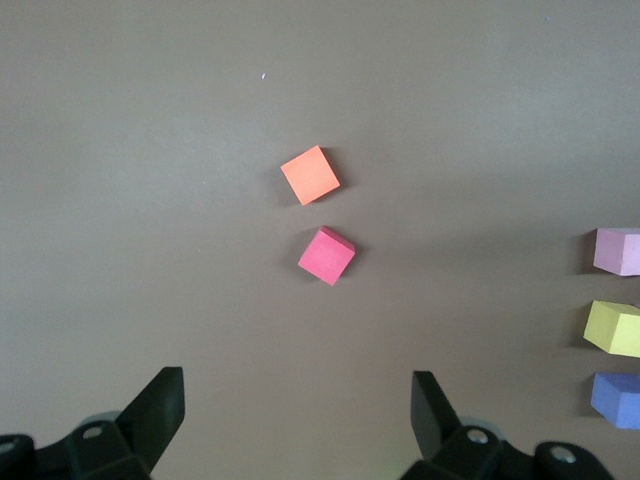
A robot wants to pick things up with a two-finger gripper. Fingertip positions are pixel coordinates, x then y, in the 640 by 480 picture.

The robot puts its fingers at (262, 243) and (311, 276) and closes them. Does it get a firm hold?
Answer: No

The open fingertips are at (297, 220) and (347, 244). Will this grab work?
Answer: No

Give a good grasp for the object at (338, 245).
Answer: [[304, 239], [349, 268]]

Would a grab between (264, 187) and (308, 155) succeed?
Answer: No

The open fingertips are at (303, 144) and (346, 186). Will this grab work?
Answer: Yes

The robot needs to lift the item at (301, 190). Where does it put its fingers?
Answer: [[287, 189], [335, 161]]

